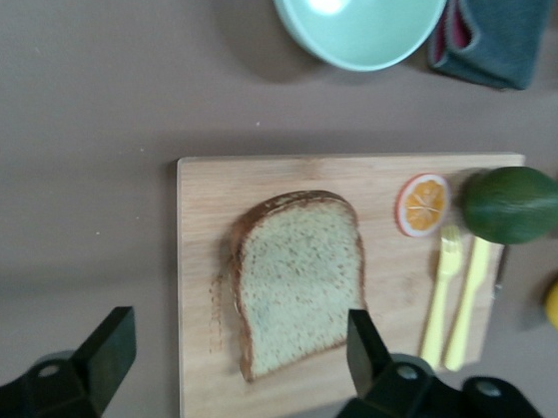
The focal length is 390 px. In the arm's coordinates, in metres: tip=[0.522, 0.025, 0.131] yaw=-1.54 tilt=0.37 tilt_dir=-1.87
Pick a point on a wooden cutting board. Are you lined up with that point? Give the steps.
Wooden cutting board: pixel (209, 237)
Where the gripper would land: (194, 227)
Error right in the picture ~ 0.011 m
Error up in the picture ~ -0.009 m
Picture right, in the arm's axes = (cos(yaw), sin(yaw)) = (cos(-1.54), sin(-1.54)) = (0.031, -1.000)
Picture up, in the arm's axes = (-sin(yaw), cos(yaw)) = (1.000, 0.031)
Move = error right * picture right + error up * picture up = 0.011 * (0.031, -1.000) + (-0.009) * (1.000, 0.031) = (-0.009, -0.011) m
New position = tip + move = (0.522, 0.025) + (-0.009, -0.011) = (0.513, 0.014) m
Length of the move = sqrt((-0.009)**2 + (-0.011)**2) = 0.014 m
Lined up (within 0.02 m)? 0.014 < 0.02, so yes
